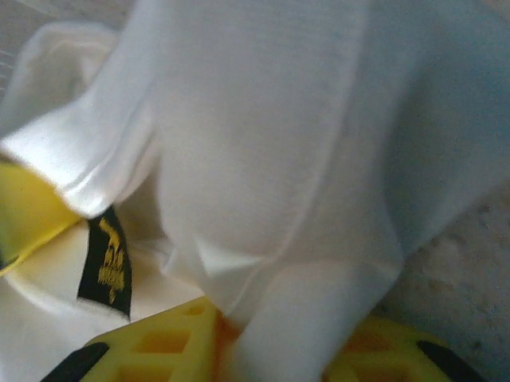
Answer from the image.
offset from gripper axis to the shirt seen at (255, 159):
0.002 m to the left and 0.047 m up.
